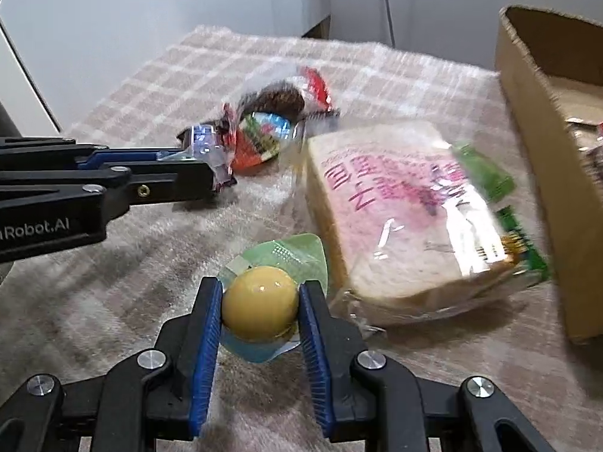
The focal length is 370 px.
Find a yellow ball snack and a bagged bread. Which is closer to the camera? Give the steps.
Yellow ball snack: at (258, 308), depth ≈ 11.2 cm
Bagged bread: at (414, 243), depth ≈ 13.7 cm
Compare the depths: 11.2 < 13.7
Answer: yellow ball snack
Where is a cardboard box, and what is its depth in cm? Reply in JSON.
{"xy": [546, 50], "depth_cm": 22.2}
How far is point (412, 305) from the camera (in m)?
0.124
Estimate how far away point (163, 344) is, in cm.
8.7
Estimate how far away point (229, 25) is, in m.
0.504
